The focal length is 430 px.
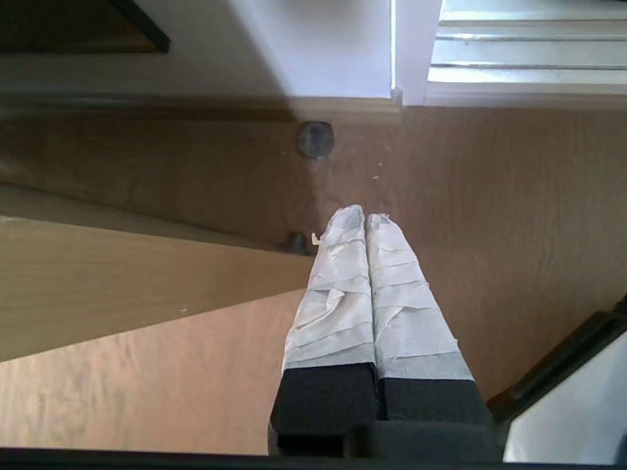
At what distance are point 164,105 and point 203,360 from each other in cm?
42.3

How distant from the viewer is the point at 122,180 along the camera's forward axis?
0.744 metres

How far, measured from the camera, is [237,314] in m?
0.702

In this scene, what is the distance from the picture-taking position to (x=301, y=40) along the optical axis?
1.543ft

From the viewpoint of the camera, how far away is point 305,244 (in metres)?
0.687

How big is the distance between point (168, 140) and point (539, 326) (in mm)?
668

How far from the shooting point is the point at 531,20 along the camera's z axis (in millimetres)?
584

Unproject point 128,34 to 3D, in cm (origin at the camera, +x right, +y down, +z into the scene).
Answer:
(-19.8, -21.5, 45.7)

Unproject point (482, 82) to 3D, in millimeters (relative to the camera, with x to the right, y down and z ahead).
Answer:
(240, -215, 595)

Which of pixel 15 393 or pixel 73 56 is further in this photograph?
pixel 15 393

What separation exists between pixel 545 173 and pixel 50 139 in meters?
0.840

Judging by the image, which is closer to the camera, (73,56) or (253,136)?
(73,56)

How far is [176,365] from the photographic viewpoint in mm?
712

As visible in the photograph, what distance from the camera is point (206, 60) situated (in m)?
0.531

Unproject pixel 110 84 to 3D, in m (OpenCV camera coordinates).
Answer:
(-0.295, -0.219, 0.620)

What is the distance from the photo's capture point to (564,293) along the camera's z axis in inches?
24.35

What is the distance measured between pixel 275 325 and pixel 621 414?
1.526 ft

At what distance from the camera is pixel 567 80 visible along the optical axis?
1.884ft

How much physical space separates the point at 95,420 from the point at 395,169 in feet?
2.190

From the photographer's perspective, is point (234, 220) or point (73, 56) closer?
point (73, 56)

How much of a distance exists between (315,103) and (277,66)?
118 mm
